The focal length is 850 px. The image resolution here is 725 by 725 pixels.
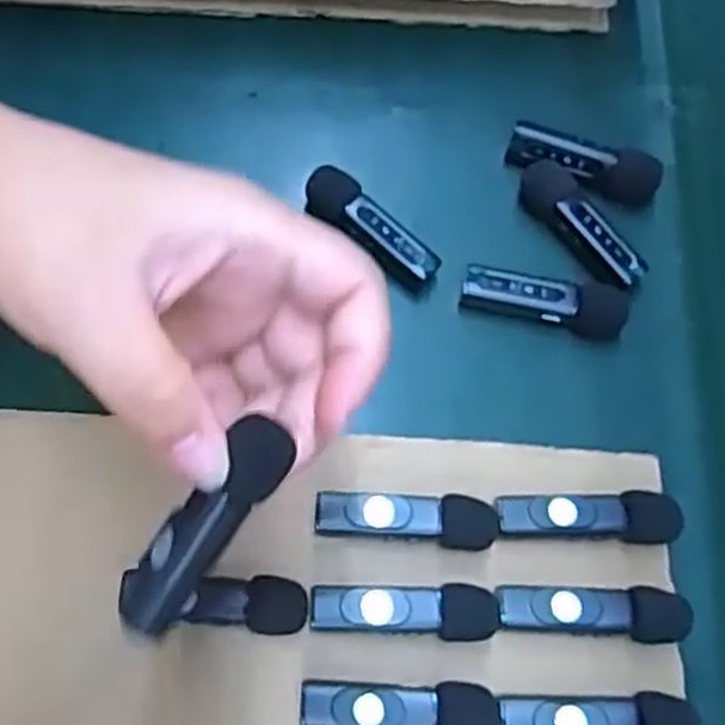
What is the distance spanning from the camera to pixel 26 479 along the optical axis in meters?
0.31

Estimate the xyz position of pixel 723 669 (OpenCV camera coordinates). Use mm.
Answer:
(125, 108, 313)

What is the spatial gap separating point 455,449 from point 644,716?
0.11 metres

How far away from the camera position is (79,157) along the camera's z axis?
0.22 m

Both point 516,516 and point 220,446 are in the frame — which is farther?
point 516,516

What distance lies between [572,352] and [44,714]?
0.802 feet

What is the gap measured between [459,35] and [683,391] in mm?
193

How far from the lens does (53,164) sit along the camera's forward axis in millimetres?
214

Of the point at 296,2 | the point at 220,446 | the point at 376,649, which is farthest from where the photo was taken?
the point at 296,2

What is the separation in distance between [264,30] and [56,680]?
301 millimetres

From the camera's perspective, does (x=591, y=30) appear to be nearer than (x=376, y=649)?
No

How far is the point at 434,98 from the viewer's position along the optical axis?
1.320 ft

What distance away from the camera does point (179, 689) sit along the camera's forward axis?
299mm

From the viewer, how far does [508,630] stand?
0.31 meters

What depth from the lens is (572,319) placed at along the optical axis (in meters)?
0.35

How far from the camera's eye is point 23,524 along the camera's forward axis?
12.12 inches

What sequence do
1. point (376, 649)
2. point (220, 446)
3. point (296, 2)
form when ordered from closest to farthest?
point (220, 446)
point (376, 649)
point (296, 2)

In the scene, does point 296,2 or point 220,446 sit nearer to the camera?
point 220,446

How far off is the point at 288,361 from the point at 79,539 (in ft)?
0.41

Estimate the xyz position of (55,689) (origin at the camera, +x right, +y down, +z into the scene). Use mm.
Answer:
(-110, 116, 294)

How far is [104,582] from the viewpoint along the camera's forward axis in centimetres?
30.8

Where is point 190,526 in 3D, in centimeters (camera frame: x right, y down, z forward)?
(-4.4, 4.1, 21.1)

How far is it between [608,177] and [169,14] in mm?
218
